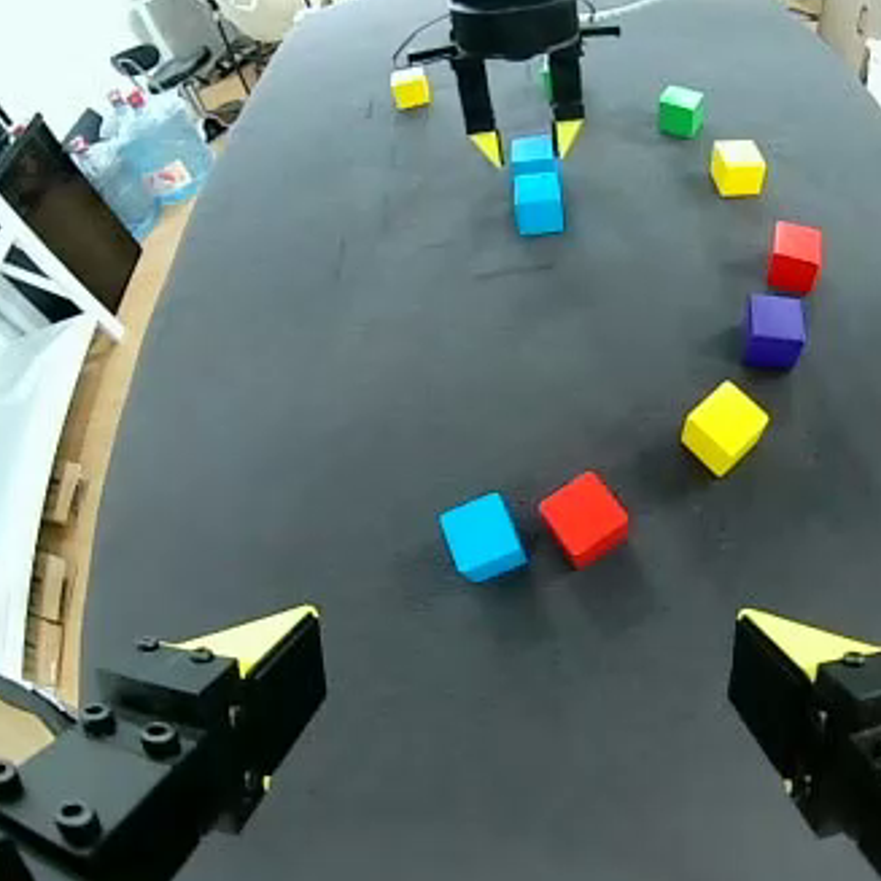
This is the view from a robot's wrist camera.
> In this wrist-camera shot, is the yellow cube at (723,427) to the right or the left of the red cube at (585,518)?
[1] right
[2] left
[1] right
> Given a maximum jaw aperture of 1 cm, is the red cube at (585,518) too wide to be grasped between the jaws?
[1] Yes
[2] No
[1] Yes
> Getting the blue cube at (483,540) to the small green cube at (680,103) means moving it which way on screen, right or left?
[1] left
[2] right
[2] right
> Is a finger opening of 5 cm wide enough for the blue cube at (483,540)?
[1] Yes
[2] No
[1] Yes
